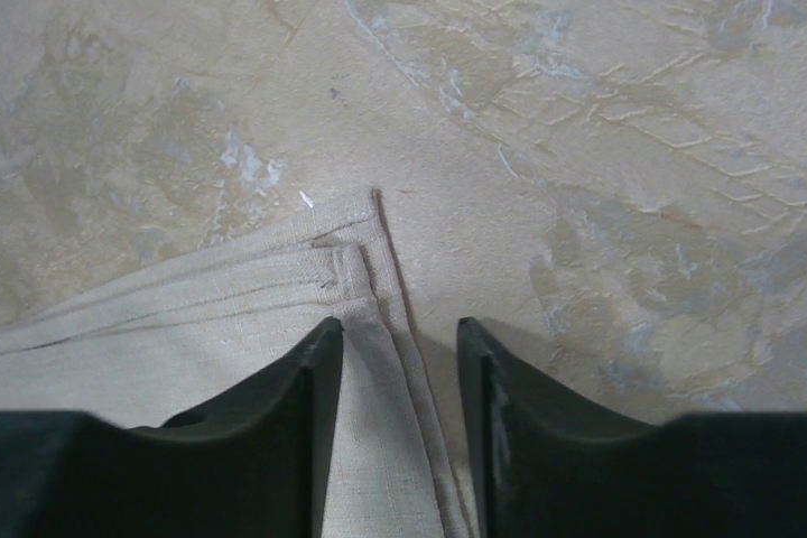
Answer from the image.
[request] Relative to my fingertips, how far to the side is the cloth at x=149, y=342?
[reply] left 9.8 cm
